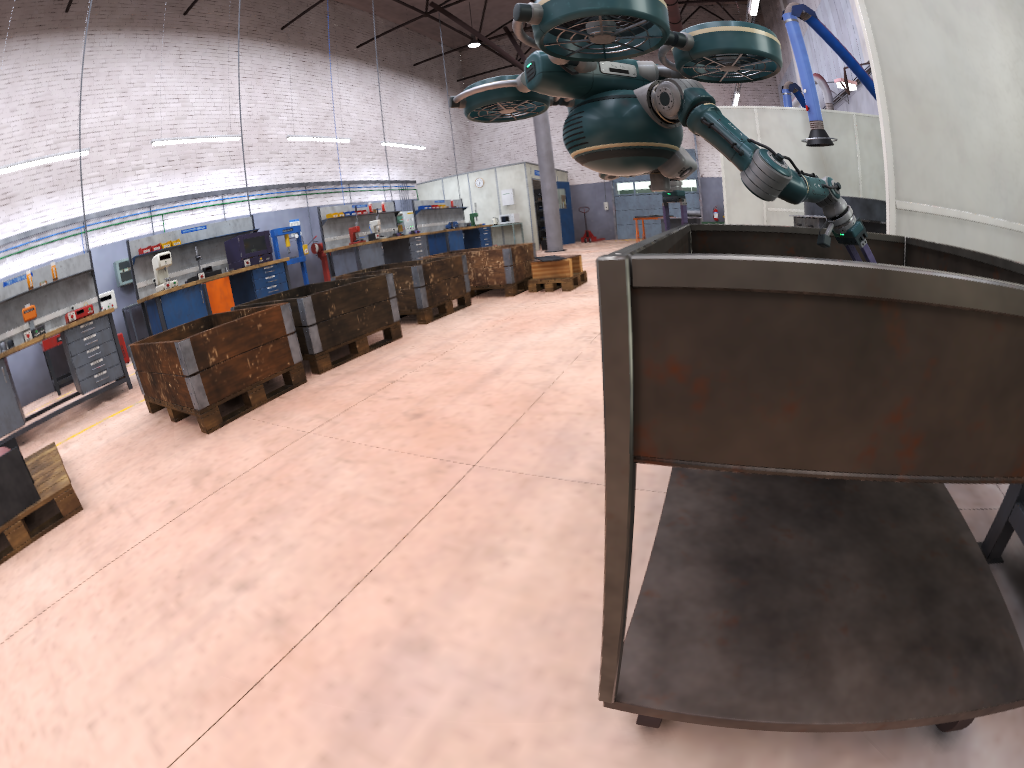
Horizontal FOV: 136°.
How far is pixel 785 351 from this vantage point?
0.24 m

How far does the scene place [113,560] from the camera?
0.98 meters

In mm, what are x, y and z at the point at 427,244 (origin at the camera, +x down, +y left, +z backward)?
(-2665, 1614, -7851)

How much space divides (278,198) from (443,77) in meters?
8.99

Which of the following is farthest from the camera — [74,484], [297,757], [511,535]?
[74,484]

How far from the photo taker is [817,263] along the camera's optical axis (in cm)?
20.9

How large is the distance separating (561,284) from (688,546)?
4158 mm

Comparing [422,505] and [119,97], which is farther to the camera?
[119,97]

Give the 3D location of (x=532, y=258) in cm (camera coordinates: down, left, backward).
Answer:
(-153.1, -25.0, -511.3)

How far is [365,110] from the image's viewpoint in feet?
33.08

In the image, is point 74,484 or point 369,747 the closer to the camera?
point 369,747

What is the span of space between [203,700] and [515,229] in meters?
12.38

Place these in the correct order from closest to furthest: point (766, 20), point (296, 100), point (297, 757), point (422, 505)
point (297, 757) < point (422, 505) < point (296, 100) < point (766, 20)

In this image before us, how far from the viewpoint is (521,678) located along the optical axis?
69.3 centimetres

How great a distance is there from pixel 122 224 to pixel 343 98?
22.533 ft

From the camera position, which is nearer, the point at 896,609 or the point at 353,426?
the point at 896,609

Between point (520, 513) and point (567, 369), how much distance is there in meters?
1.21

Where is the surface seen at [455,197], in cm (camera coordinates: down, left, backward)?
(-566.7, 171.7, -1221.7)

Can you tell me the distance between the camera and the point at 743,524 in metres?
0.74

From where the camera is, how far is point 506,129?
1430.3cm

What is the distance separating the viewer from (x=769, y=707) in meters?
0.38

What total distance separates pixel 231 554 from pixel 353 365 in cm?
192.0

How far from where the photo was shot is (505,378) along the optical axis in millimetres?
2261
